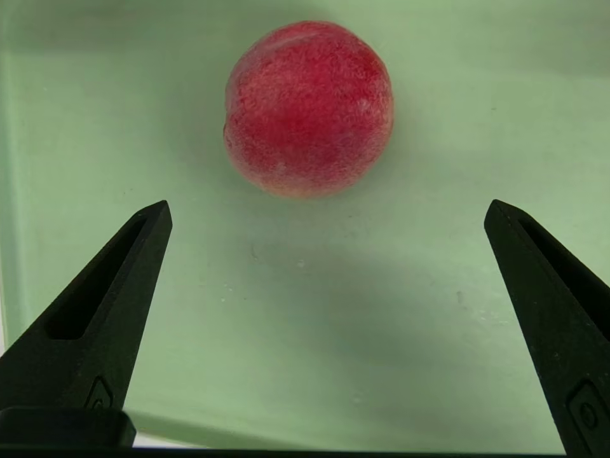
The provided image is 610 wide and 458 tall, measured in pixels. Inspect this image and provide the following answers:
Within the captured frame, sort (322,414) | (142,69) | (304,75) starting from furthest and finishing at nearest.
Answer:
1. (322,414)
2. (142,69)
3. (304,75)

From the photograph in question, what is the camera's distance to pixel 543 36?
0.189 meters

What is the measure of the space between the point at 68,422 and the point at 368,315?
18.5cm

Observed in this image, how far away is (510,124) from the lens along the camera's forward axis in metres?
0.198

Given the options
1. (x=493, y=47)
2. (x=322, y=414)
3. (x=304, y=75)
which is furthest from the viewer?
(x=322, y=414)

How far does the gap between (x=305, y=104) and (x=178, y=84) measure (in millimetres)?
109

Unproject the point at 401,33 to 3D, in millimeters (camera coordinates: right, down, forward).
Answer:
(46, -93, 197)

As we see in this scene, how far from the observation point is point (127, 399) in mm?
263

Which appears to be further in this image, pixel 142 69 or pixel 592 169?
pixel 142 69

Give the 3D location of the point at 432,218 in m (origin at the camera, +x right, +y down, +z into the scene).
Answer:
(0.064, -0.005, 0.211)

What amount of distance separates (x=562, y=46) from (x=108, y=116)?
0.231m

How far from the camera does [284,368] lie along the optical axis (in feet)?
0.787

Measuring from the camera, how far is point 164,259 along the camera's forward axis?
239 mm

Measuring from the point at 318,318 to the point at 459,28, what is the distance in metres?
0.161

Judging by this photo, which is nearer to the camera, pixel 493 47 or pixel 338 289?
pixel 493 47

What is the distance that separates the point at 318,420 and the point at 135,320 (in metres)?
0.184

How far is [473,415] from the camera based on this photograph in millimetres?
227

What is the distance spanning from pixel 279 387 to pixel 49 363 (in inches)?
7.60

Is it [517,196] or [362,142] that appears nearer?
[362,142]

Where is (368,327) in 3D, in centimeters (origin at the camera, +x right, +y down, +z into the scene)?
(3.5, 5.4, 22.7)

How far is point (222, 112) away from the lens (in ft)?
0.713

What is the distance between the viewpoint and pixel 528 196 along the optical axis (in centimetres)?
20.2

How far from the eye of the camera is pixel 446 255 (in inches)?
8.41
